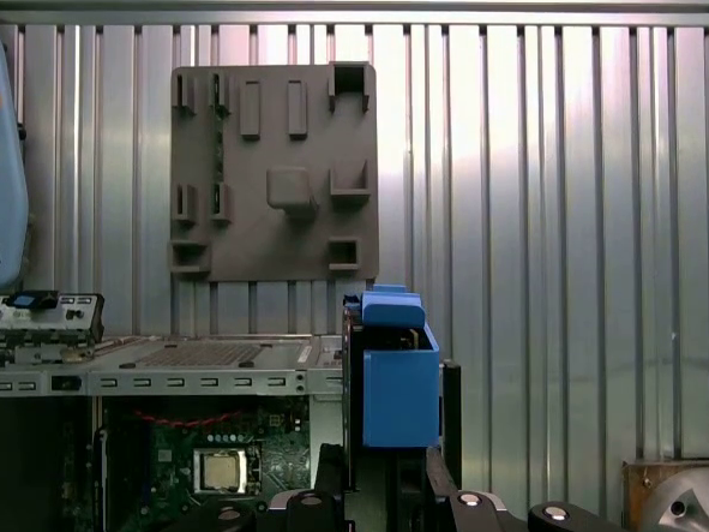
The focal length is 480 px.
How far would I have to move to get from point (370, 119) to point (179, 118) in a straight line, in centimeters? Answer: 19
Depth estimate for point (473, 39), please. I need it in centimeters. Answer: 49
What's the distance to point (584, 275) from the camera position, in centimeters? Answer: 49
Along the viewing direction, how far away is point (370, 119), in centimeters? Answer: 48
